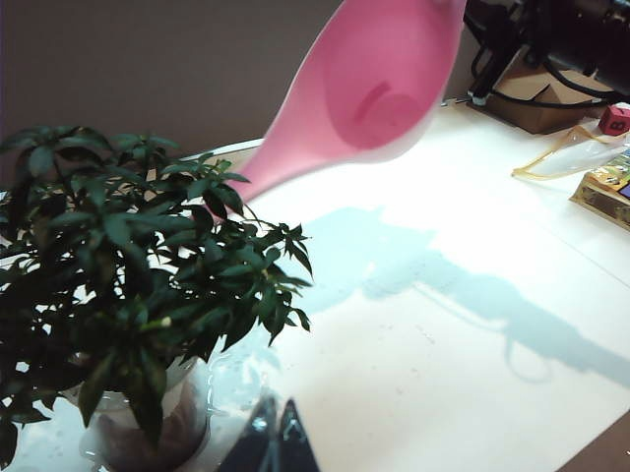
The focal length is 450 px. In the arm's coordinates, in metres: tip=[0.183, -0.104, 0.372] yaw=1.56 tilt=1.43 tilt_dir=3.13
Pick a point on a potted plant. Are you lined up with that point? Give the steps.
Potted plant: pixel (139, 263)
Going straight down, the gripper lands: below the picture
Offset right in the picture ~ -0.077 m
Offset up in the picture ~ 0.109 m
Picture right, in the arm's axes = (cos(yaw), sin(yaw)) = (cos(1.56), sin(1.56)) = (0.011, 1.000)
Picture up, in the arm's axes = (-sin(yaw), cos(yaw)) = (-1.000, 0.011)
Move = offset right * picture right + offset up * picture up = -0.077 * (0.011, 1.000) + 0.109 * (-1.000, 0.011) = (-0.110, -0.076) m
Target = tip + move = (0.183, -0.104) + (-0.110, -0.076) = (0.073, -0.180) m
Length of the move = sqrt((-0.110)**2 + (-0.076)**2) = 0.134 m
Lined up (within 0.02 m)? 0.134 >= 0.02, so no
